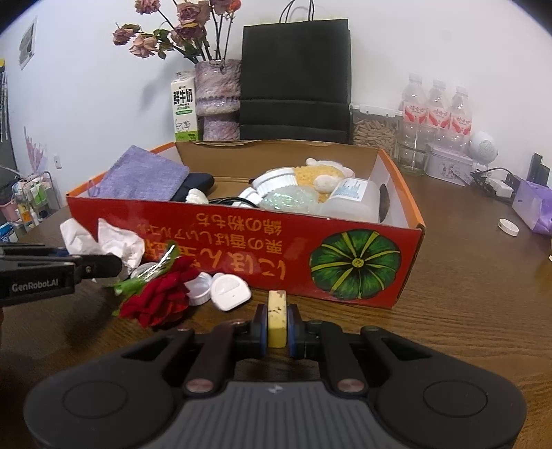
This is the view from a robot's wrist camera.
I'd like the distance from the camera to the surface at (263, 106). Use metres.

0.535 metres

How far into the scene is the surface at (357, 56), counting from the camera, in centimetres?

48.1 centimetres

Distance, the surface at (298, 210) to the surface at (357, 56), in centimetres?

55.8 centimetres

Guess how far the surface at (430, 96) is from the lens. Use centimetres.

45.4 centimetres

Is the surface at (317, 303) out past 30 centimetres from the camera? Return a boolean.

False

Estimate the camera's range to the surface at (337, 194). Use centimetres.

18.6 centimetres

